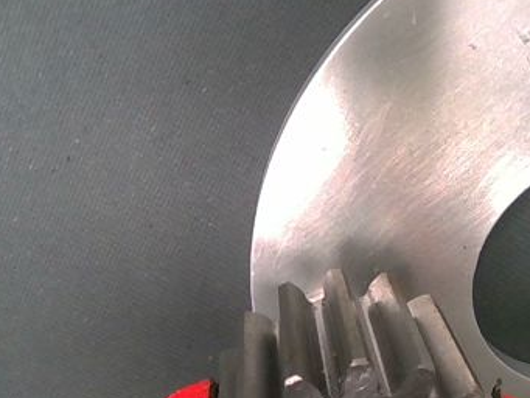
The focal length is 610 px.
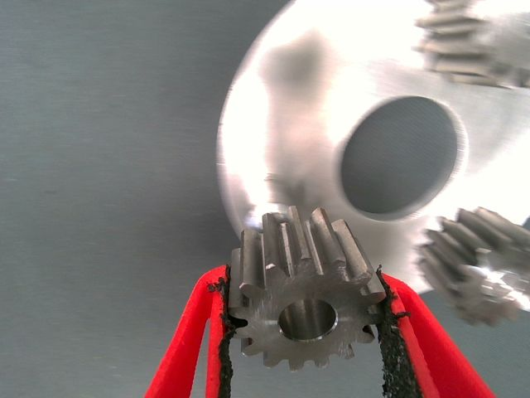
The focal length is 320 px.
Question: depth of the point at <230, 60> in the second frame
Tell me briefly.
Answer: It's about 0.115 meters away.

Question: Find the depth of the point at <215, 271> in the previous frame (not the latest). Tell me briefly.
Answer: It's roughly 0.129 meters from the lens.

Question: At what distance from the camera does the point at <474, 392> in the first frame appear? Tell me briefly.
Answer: Roughly 0.075 meters.

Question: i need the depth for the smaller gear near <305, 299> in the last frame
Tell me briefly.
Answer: Around 0.079 meters.

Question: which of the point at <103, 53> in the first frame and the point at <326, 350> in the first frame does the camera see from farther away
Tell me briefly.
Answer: That's the point at <103, 53> in the first frame.

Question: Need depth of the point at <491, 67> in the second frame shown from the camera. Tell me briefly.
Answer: 0.090 meters.

